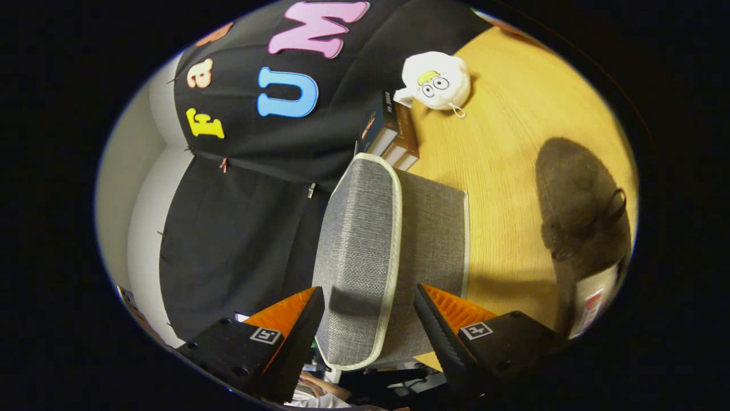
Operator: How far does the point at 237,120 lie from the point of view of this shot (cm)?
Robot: I'd estimate 68.4 cm.
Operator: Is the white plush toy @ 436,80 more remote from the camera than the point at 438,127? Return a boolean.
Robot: false
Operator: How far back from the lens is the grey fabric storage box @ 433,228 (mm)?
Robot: That's 213 mm.
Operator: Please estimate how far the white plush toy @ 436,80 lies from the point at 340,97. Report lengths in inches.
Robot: Roughly 20.0 in.
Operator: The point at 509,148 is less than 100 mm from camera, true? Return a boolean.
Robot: false
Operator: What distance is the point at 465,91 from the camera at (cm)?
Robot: Around 23.5 cm.
